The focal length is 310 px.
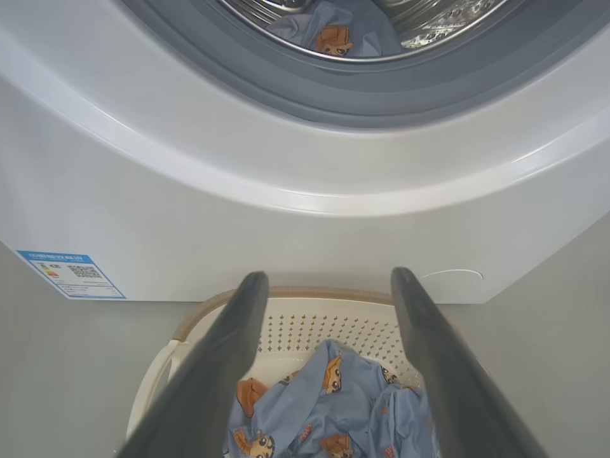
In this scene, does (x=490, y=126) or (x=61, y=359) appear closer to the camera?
(x=490, y=126)

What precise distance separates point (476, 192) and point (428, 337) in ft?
0.797

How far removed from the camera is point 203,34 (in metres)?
0.192

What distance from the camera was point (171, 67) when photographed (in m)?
0.205

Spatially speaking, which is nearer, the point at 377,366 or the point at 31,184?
the point at 31,184

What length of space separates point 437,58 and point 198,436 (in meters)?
0.274

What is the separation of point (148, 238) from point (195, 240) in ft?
0.138

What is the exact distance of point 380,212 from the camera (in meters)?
0.290

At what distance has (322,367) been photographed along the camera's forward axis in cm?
36.2

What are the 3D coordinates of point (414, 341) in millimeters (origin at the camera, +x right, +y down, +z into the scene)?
(28, 29, 75)

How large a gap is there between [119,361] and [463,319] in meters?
0.500

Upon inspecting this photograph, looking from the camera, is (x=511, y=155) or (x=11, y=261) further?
(x=11, y=261)

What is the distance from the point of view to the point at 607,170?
0.805 ft

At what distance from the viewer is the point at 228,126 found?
0.782 ft

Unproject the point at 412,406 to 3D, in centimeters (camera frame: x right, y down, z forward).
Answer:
(11.7, 19.4, 31.9)

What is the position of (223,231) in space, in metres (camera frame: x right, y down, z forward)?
(-0.076, 0.003, 0.304)

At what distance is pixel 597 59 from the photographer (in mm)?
193

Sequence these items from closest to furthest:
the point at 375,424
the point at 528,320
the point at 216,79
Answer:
the point at 216,79, the point at 375,424, the point at 528,320

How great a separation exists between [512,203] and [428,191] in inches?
3.30

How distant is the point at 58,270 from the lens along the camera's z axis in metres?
0.356

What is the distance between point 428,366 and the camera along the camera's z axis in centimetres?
6.9

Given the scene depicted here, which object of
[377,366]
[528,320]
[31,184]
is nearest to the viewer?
[31,184]

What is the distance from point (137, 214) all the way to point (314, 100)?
177 mm
